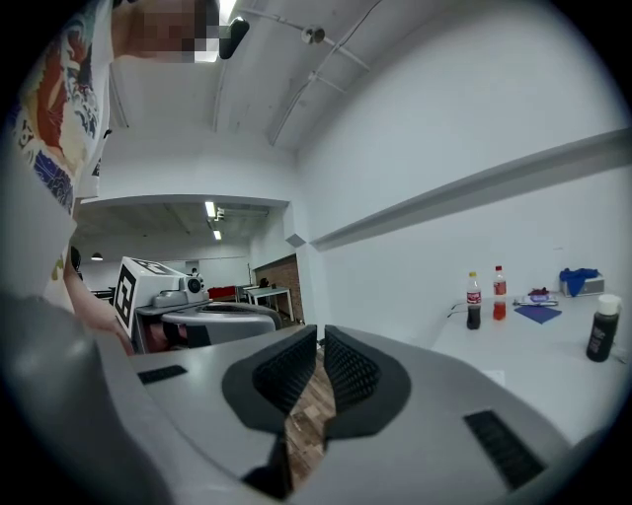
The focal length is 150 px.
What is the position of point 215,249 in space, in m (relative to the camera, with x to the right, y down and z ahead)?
(-4.008, -0.163, 5.169)

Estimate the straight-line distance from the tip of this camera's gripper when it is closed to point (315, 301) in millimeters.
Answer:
2012

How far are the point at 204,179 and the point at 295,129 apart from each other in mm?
1483

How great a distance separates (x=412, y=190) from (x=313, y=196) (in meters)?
1.306

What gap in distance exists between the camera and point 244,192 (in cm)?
180.3

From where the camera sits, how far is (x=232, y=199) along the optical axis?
182.3cm

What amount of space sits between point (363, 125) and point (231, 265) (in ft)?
19.586

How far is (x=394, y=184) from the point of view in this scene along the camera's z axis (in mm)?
1008

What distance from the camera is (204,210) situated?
3.908 metres

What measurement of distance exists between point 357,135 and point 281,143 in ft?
4.801

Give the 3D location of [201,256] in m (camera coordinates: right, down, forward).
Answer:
(-4.495, 0.144, 4.916)

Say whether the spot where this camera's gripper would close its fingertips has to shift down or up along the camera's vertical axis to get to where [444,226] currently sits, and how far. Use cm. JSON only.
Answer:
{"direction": "up", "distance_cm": 24.1}

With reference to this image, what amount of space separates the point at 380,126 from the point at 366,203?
713 millimetres

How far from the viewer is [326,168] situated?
1678 millimetres

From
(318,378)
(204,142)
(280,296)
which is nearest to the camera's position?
(318,378)

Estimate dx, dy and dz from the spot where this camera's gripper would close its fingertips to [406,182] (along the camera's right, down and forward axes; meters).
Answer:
(0.643, -0.562, 0.822)

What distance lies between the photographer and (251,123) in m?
1.767

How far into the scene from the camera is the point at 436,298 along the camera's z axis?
90.4 cm

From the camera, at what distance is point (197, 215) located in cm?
407.8

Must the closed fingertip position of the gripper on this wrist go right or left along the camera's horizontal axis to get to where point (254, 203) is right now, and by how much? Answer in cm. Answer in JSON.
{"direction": "left", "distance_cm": 93.8}

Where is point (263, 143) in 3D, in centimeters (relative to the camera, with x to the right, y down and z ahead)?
(-89.5, -178.6, 202.2)

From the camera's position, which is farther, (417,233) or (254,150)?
(254,150)

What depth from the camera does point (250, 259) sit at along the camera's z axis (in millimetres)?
6118

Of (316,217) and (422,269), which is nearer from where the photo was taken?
(422,269)

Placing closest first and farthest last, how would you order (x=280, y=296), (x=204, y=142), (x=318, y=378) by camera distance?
(x=318, y=378) < (x=204, y=142) < (x=280, y=296)

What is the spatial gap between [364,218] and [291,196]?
1.331 metres

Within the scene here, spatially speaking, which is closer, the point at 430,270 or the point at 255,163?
the point at 430,270
